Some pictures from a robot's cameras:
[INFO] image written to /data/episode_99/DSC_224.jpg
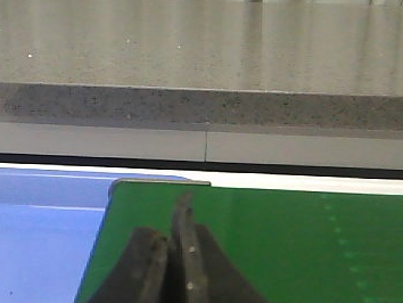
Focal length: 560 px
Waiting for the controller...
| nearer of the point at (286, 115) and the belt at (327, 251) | The belt at (327, 251). |
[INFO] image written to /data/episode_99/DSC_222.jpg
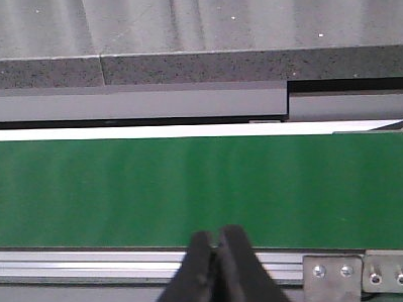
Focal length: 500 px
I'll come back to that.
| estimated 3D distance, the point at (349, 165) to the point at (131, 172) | 6.6 inches. |
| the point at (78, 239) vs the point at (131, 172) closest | The point at (78, 239). |
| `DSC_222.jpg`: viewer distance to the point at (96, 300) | 14.8 inches. |
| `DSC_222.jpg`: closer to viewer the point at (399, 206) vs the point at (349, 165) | The point at (399, 206). |
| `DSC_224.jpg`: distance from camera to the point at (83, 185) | 20.6 inches. |
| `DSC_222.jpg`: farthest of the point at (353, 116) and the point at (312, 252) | The point at (353, 116). |
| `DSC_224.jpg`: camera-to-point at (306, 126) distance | 23.9 inches. |
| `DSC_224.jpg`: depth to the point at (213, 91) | 23.1 inches. |
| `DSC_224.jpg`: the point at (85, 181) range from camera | 20.6 inches. |
